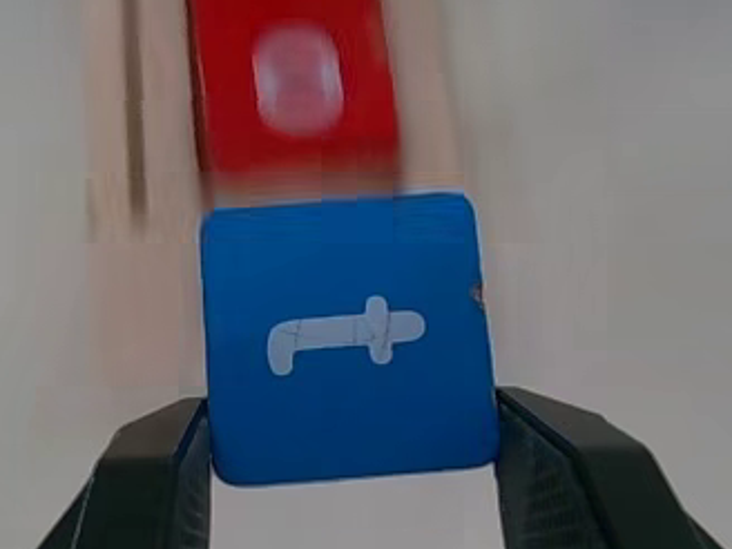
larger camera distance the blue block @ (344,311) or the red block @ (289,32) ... red block
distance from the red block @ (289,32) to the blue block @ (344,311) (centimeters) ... 7.4
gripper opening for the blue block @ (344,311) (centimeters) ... 3.0
